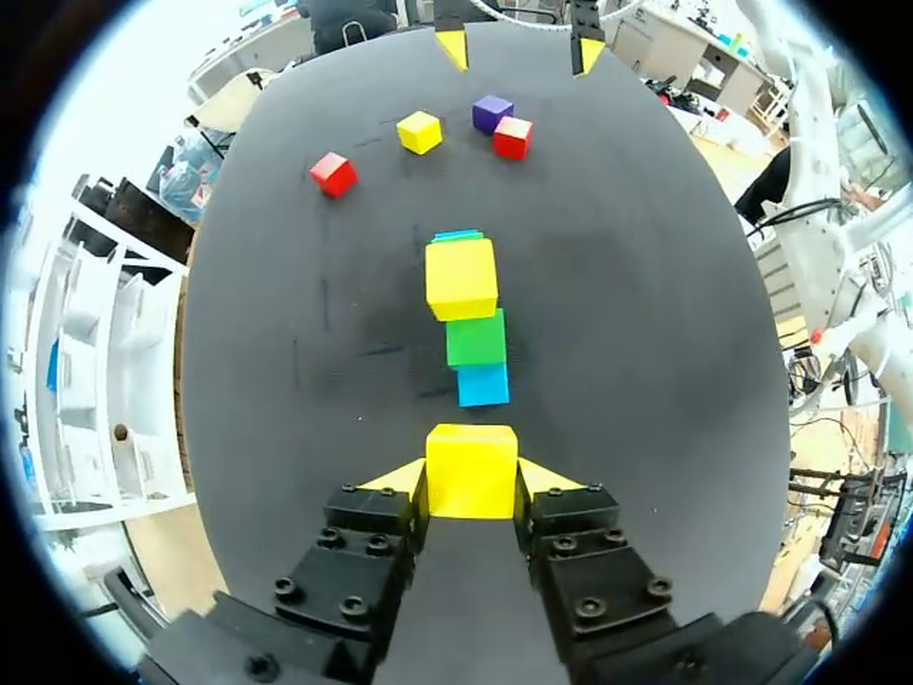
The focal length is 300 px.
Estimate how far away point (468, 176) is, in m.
0.24
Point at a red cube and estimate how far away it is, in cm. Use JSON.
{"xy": [334, 174], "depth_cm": 22.0}
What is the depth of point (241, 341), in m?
0.23
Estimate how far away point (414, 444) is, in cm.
20.5
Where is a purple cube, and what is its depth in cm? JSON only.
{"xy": [492, 107], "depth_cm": 22.4}
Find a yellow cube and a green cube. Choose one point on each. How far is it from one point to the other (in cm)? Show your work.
Yellow cube: pixel (461, 277), depth ≈ 13.0 cm
Green cube: pixel (477, 341), depth ≈ 15.5 cm
Offset across the image ≈ 2.9 cm
Depth offset = 15.5 - 13.0 = 2.5 cm
Total distance = √(offset across the image² + depth offset²) = √(2.9² + 2.5²) = 3.8 cm
